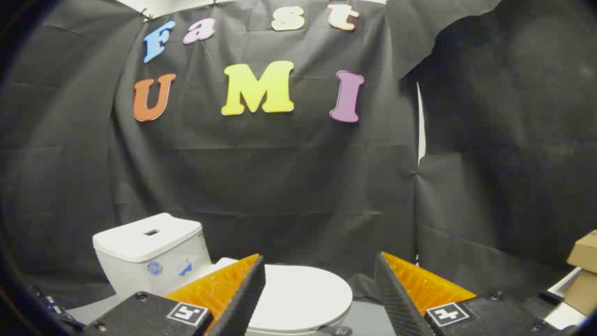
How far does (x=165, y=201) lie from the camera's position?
1240 mm

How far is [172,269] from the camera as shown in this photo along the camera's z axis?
0.492 m

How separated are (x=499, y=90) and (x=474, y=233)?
542 mm

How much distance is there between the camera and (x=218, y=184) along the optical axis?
120.3cm

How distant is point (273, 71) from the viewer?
110.8 centimetres

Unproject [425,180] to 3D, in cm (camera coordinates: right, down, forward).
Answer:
(57.8, 6.5, 91.5)

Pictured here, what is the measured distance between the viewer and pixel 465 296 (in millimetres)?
70

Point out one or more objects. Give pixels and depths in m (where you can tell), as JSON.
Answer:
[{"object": "wall", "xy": [263, 194], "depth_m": 1.186}, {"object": "tank", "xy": [151, 254], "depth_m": 0.430}, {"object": "toilet", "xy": [290, 325]}, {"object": "boxes", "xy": [594, 263]}]

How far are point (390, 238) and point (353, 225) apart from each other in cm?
21.6

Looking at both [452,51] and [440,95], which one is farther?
[440,95]

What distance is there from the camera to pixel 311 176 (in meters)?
1.163

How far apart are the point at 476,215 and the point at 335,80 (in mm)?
986

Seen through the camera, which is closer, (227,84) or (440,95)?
(440,95)

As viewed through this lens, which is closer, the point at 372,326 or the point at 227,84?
the point at 372,326

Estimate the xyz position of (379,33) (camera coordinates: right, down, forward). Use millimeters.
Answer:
(442, -916, 1023)

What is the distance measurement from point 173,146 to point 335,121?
0.968 metres

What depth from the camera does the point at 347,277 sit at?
1161mm

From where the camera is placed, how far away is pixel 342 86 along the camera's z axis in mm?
1078
